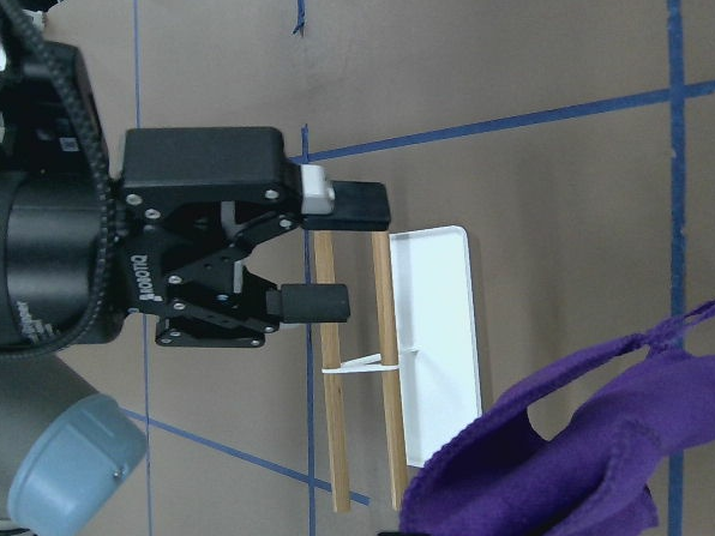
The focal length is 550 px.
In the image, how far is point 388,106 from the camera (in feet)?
1.955

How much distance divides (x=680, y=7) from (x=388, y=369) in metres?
0.359

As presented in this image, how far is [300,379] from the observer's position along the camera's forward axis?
70.5cm

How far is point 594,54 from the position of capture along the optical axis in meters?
0.453

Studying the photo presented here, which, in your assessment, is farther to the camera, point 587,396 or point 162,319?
point 587,396

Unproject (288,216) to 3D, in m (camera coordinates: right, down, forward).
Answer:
(-0.029, -0.022, 0.234)

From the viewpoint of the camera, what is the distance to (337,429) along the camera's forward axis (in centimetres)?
48.1

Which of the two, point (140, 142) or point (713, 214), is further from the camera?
point (713, 214)

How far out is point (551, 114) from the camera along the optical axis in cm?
47.8

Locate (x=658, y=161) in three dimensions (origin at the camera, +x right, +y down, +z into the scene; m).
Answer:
(0.231, -0.082, 0.425)

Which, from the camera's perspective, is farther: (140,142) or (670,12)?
(670,12)

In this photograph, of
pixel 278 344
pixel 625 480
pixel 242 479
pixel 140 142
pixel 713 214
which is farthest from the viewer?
pixel 242 479

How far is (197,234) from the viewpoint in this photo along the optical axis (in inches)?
9.47

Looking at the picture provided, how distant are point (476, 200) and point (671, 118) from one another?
17.3 centimetres

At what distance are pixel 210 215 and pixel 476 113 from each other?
0.358 metres

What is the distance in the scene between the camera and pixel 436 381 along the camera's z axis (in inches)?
22.28

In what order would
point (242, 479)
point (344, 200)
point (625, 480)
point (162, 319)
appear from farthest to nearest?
point (242, 479), point (162, 319), point (344, 200), point (625, 480)

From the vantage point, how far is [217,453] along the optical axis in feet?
2.730

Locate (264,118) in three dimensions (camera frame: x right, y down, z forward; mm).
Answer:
(-123, -198, 731)

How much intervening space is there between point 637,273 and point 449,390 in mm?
211

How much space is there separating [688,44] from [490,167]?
179 millimetres

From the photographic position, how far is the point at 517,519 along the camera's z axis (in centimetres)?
18.0

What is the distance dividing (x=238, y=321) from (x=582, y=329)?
0.311m
